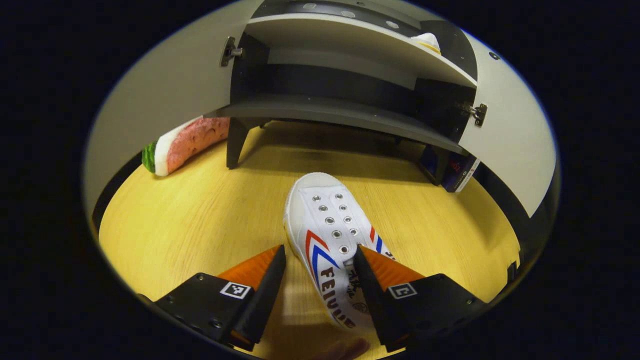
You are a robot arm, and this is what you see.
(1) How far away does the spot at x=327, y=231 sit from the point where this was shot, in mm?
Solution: The depth is 144 mm.
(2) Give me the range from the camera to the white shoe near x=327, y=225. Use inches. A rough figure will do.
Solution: 6 in from the camera.
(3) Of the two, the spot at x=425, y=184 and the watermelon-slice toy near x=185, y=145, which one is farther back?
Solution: The spot at x=425, y=184, I'd say.
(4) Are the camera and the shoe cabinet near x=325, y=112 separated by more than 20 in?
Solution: No
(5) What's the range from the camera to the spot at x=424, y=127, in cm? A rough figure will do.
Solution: Roughly 29 cm.
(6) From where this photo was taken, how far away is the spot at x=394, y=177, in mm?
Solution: Around 300 mm.
